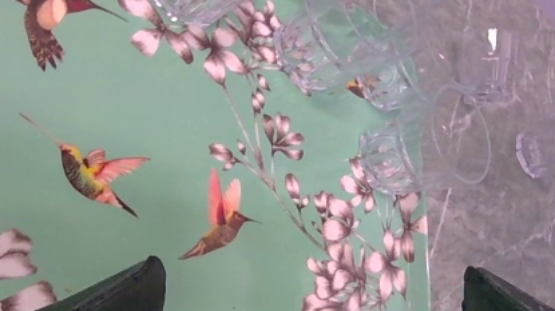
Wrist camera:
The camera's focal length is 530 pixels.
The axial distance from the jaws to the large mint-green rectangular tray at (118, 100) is 182mm.
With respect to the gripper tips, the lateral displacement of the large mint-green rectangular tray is 132mm left.
